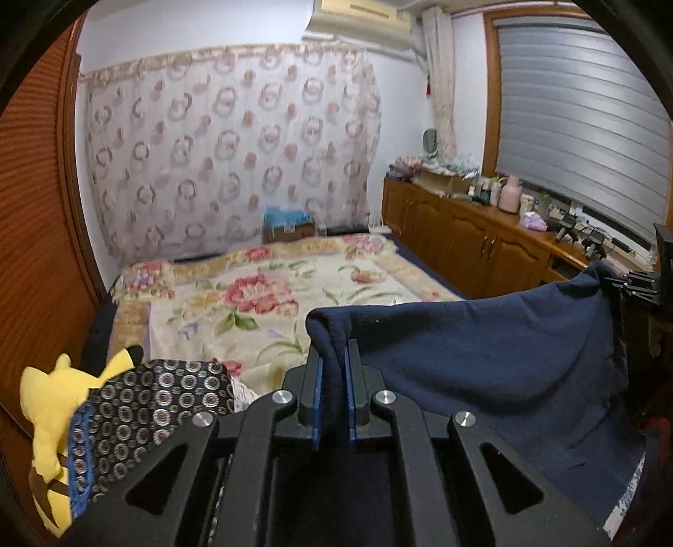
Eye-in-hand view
How far into the scene is the surface at (272, 102), counting from the camera?
a) 2.3 feet
b) 4.8 feet
Answer: b
How far into the scene is the surface at (341, 211), counting from the camera?
a) 6.7 feet
b) 3.3 feet
Answer: a
How far into the scene is the surface at (389, 216), counting from the camera?
a) 7.1 feet
b) 4.7 feet
Answer: a
How far into the scene is the surface at (361, 223), counting from the camera?
a) 7.1 feet
b) 23.7 feet
c) 13.0 feet
Answer: a
How far into the scene is the surface at (222, 173), counting from the camera?
a) 5.2 feet
b) 10.1 feet
Answer: a
How far into the scene is the surface at (238, 154), counting from the camera?
a) 2.8 feet
b) 1.5 feet
c) 5.1 feet
Answer: c
Taking depth into account, what's the distance between the surface at (238, 154) and the surface at (389, 216)?
a) 4.4 feet
b) 32.8 feet
c) 8.6 feet
d) 16.8 feet
Answer: a
Work out how far the surface at (272, 102) is from the surface at (222, 173).
a) 1.4 feet
b) 2.0 feet
Answer: b
